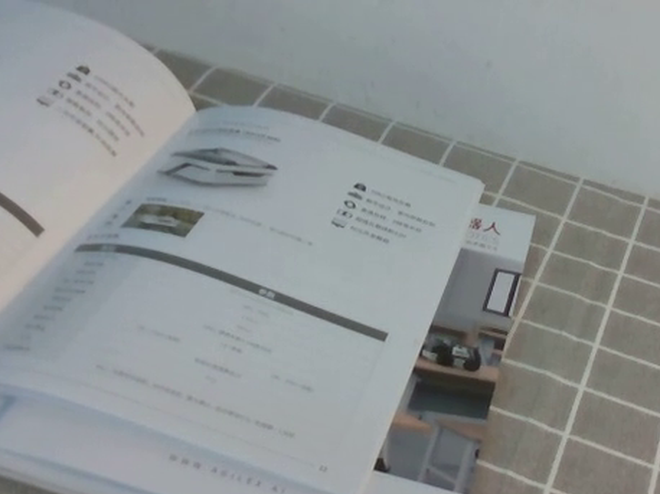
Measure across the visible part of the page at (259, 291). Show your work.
Physical size ≈ 19.6 cm
Opposite edges: (88, 231), (419, 348)
Size in pixels = √((419 − 88)² + (348 − 231)²) = 351 px
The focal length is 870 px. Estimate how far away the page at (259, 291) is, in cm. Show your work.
Depth = focal length × physical size / size in pixels = 870 × 19.6 / 351 = 48.6 cm
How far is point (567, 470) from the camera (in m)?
0.44
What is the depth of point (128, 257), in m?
0.47
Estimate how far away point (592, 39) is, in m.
0.57
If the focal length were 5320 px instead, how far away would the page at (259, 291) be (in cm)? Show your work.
Depth = focal length × physical size / size in pixels = 5320 × 19.6 / 351 = 297.1 cm
